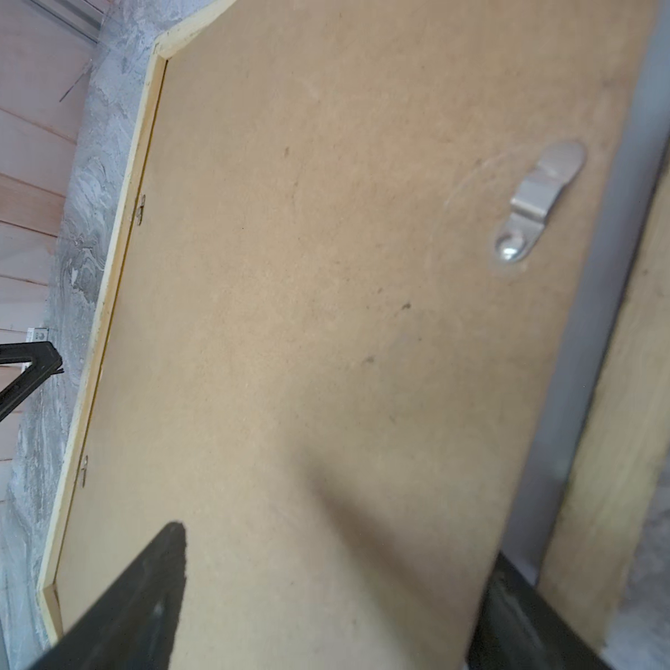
What's the horizontal offset of the metal clip at (x=560, y=161) from the tool tip in this view? Tell me briefly.
Roughly 2.1 inches right.

Estimate the camera's range to the metal clip at (x=560, y=161). Tell me briefly.
3.1 inches or so.

